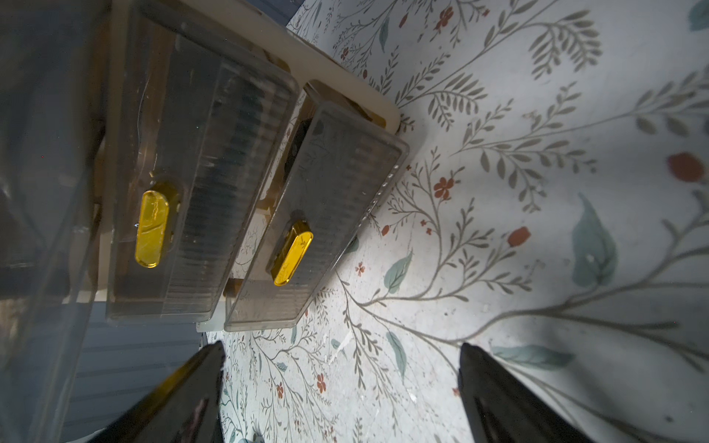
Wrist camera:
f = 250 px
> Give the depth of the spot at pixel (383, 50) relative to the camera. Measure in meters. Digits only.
0.222
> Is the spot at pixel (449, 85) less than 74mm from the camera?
no
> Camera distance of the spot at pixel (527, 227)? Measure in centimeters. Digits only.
11.0
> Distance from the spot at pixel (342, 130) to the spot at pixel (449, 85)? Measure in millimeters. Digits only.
81
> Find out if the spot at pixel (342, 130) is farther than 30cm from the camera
no
